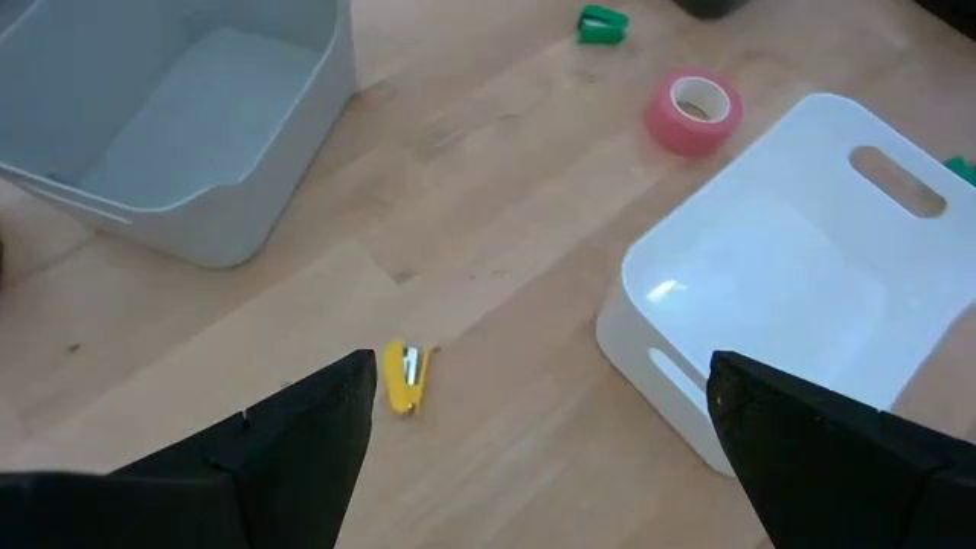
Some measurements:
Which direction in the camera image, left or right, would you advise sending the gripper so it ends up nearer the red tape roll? Right.
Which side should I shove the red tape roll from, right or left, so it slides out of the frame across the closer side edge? Left.
